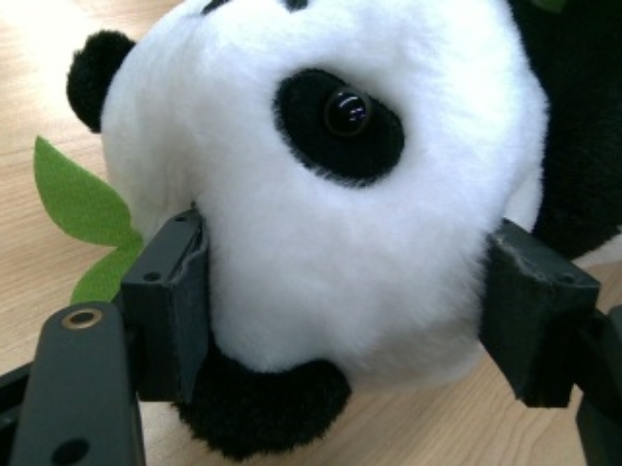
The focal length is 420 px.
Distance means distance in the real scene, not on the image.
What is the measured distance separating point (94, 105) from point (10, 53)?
0.453ft

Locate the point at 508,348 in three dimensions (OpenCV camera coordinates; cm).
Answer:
(3.4, 2.0, 7.4)

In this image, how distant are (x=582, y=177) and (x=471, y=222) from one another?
3.7cm

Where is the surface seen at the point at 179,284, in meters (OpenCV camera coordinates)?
(-0.021, 0.008, 0.067)

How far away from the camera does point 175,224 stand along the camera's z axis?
82 millimetres

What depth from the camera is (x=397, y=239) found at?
73mm

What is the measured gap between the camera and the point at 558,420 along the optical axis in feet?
0.514

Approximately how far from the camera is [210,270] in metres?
0.079

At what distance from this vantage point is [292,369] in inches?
3.11

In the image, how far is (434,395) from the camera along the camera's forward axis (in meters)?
0.151

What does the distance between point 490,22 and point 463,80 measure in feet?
0.041

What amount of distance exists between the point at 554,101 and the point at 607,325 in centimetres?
4.7

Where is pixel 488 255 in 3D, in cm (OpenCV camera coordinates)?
(3.2, 0.4, 7.8)

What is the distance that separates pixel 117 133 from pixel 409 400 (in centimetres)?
12.5

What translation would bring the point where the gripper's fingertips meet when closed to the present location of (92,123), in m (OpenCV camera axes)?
(-0.067, -0.033, 0.005)

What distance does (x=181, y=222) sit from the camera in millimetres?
82

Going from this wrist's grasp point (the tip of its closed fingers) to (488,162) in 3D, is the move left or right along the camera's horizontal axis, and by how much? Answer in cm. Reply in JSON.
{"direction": "right", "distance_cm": 2.6}

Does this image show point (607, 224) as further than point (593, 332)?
Yes

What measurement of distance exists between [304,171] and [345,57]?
0.021 meters

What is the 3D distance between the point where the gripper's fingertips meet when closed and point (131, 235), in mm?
60

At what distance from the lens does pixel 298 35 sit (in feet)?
0.239

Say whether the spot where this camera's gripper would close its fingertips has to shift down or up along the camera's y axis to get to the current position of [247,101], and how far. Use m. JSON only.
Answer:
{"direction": "up", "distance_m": 0.025}

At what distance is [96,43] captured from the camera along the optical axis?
0.112 meters

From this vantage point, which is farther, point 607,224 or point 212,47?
point 607,224
